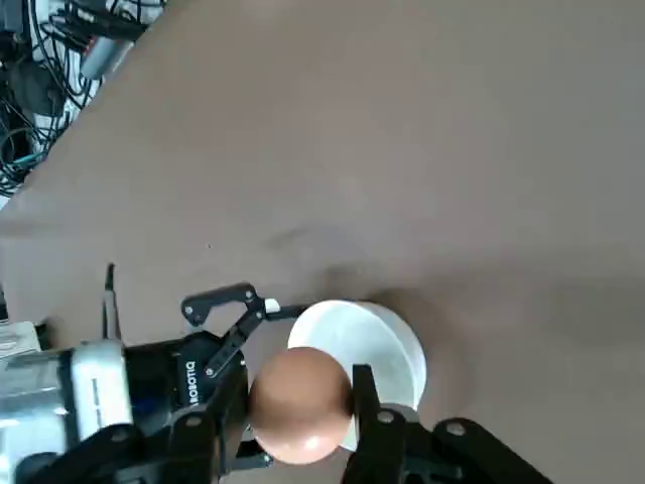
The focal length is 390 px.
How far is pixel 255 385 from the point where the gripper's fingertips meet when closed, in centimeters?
1.9

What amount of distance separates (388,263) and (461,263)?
0.058m

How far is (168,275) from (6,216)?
0.686 m

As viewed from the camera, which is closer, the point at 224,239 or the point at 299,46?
the point at 299,46

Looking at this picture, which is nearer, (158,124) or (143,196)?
(158,124)

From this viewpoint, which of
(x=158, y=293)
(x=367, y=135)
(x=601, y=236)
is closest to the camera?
(x=601, y=236)

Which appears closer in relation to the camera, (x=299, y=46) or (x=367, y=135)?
(x=367, y=135)

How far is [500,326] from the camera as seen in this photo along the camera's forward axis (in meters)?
0.263

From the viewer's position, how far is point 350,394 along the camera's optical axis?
156mm

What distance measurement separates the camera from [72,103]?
2.105ft

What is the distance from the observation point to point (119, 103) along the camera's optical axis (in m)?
0.557

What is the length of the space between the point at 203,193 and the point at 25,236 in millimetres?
658

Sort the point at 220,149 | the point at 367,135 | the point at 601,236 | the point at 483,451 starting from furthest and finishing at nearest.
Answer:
the point at 220,149, the point at 367,135, the point at 601,236, the point at 483,451

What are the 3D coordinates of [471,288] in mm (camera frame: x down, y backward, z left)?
(32, -274, -104)

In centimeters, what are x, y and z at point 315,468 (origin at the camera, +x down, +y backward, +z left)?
(22.3, -38.5, 0.8)

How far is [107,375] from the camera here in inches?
9.23

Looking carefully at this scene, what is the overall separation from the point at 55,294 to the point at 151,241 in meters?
0.400

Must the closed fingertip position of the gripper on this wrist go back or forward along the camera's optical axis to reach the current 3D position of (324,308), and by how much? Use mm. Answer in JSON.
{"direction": "forward", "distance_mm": 134}

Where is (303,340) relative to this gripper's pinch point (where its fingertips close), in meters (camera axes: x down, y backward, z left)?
(0.020, -0.148, 0.007)

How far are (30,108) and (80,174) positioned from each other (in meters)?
0.180

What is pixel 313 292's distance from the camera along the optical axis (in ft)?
1.194

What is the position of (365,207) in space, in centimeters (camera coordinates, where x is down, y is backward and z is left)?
(-3.0, -32.3, -3.4)

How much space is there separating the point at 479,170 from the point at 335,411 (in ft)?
0.630

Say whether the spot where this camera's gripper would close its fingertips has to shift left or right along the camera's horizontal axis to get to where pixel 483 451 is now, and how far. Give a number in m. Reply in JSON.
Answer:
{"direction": "right", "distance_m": 0.047}

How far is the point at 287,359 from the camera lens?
15.8 cm

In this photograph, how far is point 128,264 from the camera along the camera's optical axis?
0.581 metres

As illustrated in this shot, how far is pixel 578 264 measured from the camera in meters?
0.232
